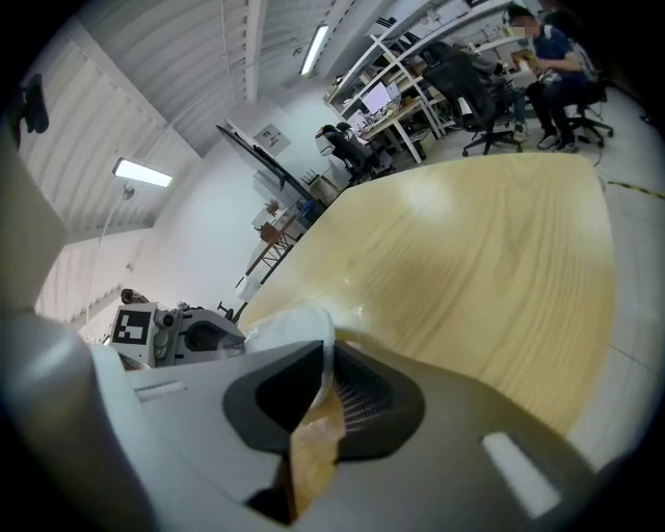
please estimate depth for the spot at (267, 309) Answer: 0.373 meters.
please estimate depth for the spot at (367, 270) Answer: 0.209 meters.
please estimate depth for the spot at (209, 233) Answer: 2.638 meters.
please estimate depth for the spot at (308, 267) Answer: 0.355 meters.
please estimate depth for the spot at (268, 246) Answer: 1.211 meters.
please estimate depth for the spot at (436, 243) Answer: 0.153 meters.
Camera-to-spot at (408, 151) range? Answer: 2.111 meters.
